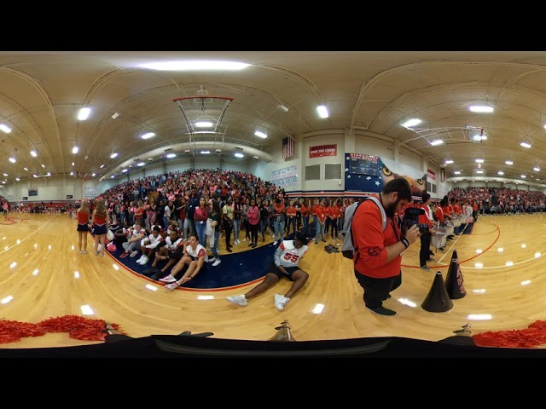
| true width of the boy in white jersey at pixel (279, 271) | 0.44 m. |
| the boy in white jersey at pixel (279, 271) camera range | 3.21 m. |
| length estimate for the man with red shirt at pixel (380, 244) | 1.65 m. |
